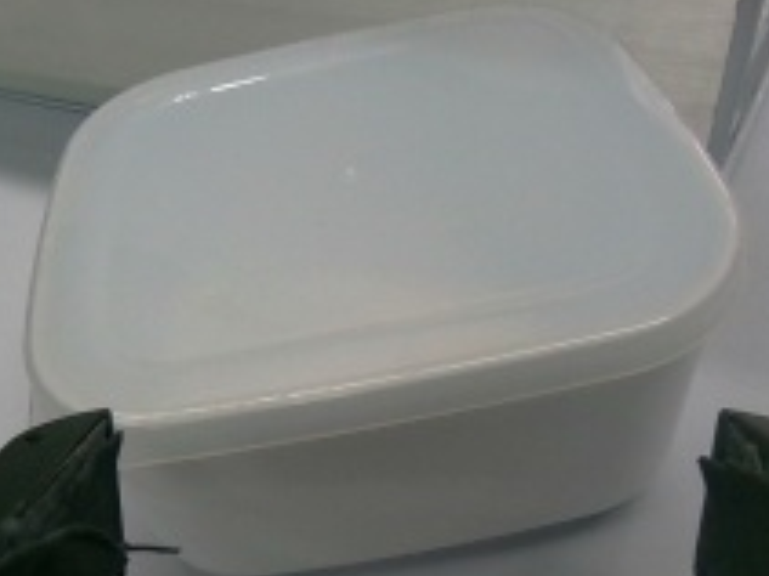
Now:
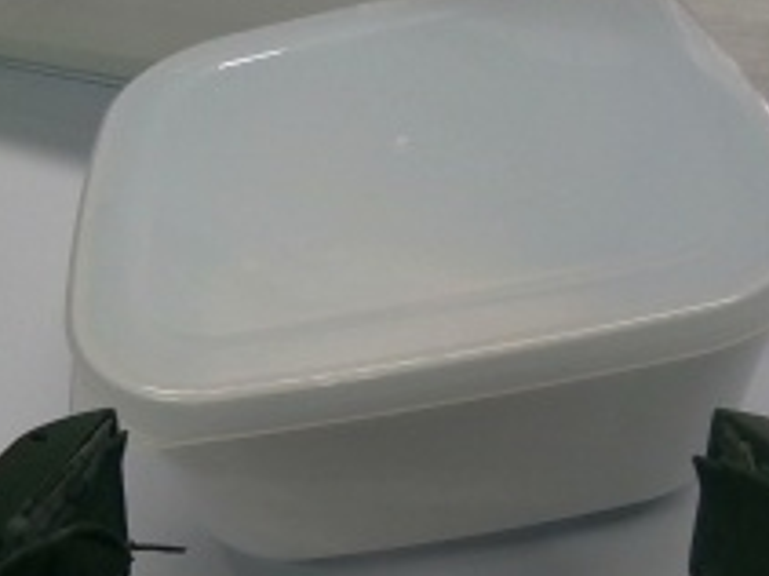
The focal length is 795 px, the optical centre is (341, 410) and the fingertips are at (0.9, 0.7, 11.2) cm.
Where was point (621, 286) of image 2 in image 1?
[562, 307]
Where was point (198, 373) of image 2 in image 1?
[160, 397]
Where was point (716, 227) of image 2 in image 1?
[645, 252]
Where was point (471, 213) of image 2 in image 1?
[423, 239]
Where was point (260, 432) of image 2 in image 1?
[231, 450]
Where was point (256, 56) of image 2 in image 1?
[213, 89]
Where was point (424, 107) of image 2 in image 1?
[375, 138]
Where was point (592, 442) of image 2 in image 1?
[547, 456]
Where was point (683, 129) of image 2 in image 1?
[616, 159]
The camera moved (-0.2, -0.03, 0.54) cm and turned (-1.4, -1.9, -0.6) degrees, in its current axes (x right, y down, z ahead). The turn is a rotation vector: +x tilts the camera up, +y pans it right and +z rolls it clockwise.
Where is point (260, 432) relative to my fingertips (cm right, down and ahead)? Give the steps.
Same point in image 1: (231, 450)
Lens distortion: small
With the camera's turn undone = (231, 450) rotated by (1.4, 1.9, 0.6) degrees = (258, 429)
Parallax in y = 429 - 432 = -3 px, too small to triangulate
Depth by eye ~ 12.3 cm
Right of the camera = (x - centre x) * depth / focal length = (260 - 341) * 12.3 / 795 = -1.3 cm
Down from the camera = (y - centre y) * depth / focal length = (432 - 410) * 12.3 / 795 = 0.3 cm
Offset = (right, down, depth) - fingertips = (-1.3, 0.3, 12.3) - (0.9, 0.7, 11.2) = (-2.2, -0.4, 1.1) cm
Between the fingers? maybe
